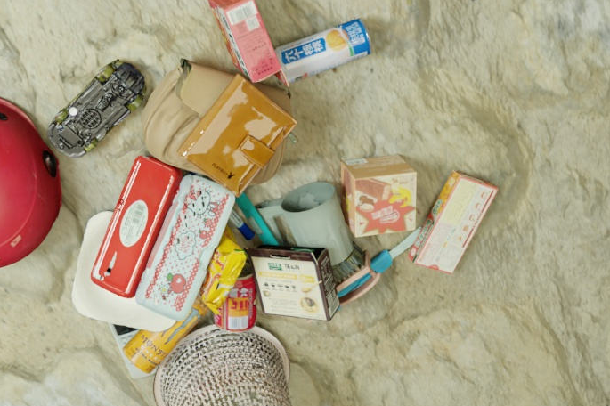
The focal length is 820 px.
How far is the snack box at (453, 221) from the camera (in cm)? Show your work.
Endpoints: (477, 178), (428, 267)
True span ≈ 15.9 cm
Apparent span = √((477 − 428)² + (267 − 178)²) = 102 px
Depth = focal length × true span / apparent span = 820 × 15.9 / 102 = 127.8 cm
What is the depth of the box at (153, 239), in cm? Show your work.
Endpoints: (197, 174), (142, 306)
True span ≈ 20.0 cm
Apparent span = √((197 − 142)² + (306 − 174)²) = 143 px
Depth = focal length × true span / apparent span = 820 × 20.0 / 143 = 114.7 cm
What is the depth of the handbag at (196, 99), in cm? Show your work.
Endpoints: (146, 103), (284, 145)
True span ≈ 19.8 cm
Apparent span = √((284 − 146)² + (145 − 103)²) = 144 px
Depth = focal length × true span / apparent span = 820 × 19.8 / 144 = 112.8 cm
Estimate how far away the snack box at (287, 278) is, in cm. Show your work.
Endpoints: (256, 282), (336, 282)
True span ≈ 11.6 cm
Apparent span = 336 − 256 = 80 px
Depth = focal length × true span / apparent span = 820 × 11.6 / 80 = 118.9 cm
